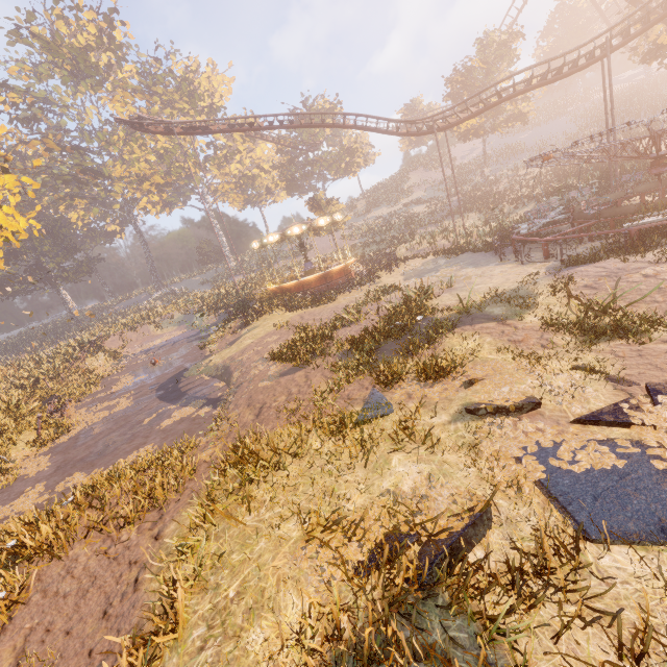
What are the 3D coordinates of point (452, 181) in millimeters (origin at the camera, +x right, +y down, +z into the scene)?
(19288, -24510, 53906)

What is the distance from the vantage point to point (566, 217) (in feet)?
58.3

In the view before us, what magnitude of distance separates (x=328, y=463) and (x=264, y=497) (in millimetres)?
1128

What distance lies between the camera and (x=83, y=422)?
567 inches

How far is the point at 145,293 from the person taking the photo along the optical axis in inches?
2635

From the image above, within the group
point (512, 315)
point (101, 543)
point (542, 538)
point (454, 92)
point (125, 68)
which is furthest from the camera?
point (125, 68)

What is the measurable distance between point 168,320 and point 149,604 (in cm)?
3409

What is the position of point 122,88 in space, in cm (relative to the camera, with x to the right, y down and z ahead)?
(-2954, -3436, 4669)

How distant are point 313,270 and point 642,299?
74.1ft

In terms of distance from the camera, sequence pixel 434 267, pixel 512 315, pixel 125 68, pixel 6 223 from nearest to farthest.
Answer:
pixel 512 315 → pixel 6 223 → pixel 434 267 → pixel 125 68

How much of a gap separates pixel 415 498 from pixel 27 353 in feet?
189

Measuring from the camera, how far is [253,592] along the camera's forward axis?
3561 mm

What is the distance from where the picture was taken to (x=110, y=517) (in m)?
6.02

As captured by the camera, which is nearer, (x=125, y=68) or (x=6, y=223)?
(x=6, y=223)

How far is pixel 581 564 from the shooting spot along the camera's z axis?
3318 mm

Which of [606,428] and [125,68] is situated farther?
[125,68]

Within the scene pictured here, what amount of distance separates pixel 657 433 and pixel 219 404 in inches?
428

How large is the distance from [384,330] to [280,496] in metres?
6.95

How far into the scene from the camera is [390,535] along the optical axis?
4.07m

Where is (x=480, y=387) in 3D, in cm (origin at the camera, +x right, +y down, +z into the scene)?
(286, 104, 647)

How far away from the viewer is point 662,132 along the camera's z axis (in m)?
14.0

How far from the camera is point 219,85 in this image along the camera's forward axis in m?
52.8

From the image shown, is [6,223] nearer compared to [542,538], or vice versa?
[542,538]
